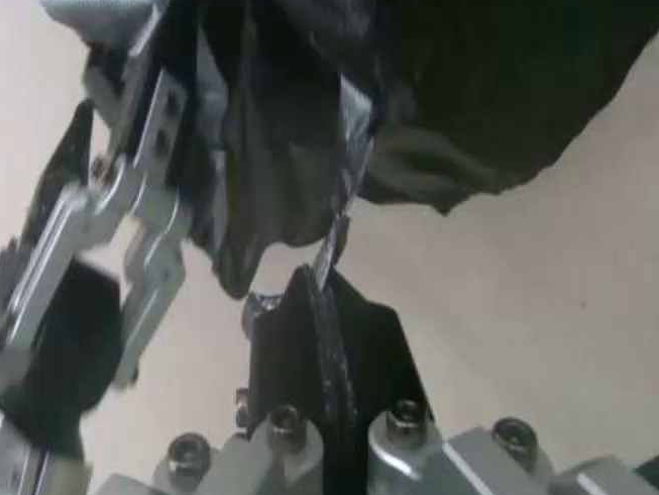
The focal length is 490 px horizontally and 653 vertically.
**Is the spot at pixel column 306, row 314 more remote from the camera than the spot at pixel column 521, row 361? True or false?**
false

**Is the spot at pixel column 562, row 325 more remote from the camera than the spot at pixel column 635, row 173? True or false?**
true

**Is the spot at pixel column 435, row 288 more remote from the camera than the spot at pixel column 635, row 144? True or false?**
true

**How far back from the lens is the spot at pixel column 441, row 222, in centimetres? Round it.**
42 centimeters

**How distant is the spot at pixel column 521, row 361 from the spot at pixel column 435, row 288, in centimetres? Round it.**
11 centimeters

